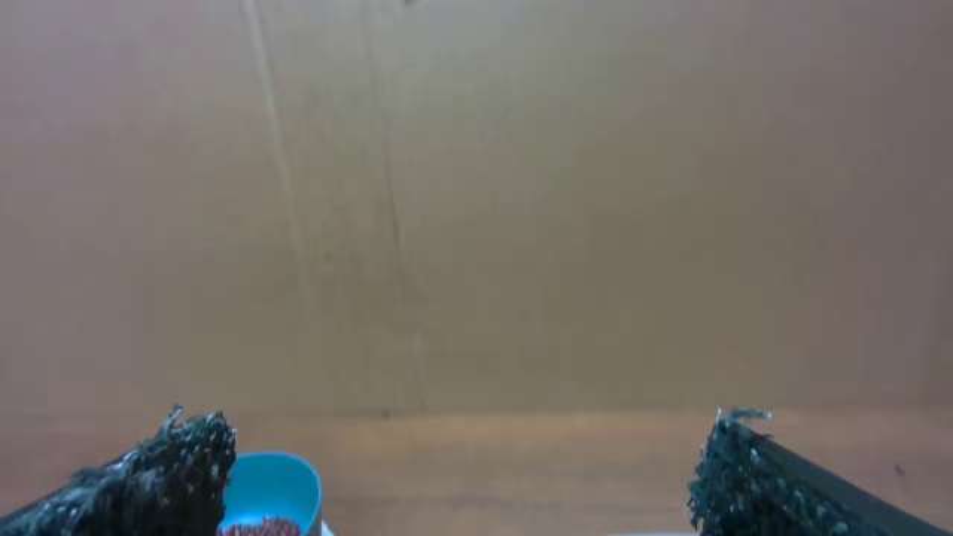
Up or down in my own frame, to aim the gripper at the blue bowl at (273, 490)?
Down
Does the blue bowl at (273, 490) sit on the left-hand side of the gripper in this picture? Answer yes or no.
Yes
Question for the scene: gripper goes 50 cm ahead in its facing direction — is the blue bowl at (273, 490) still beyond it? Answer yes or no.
No
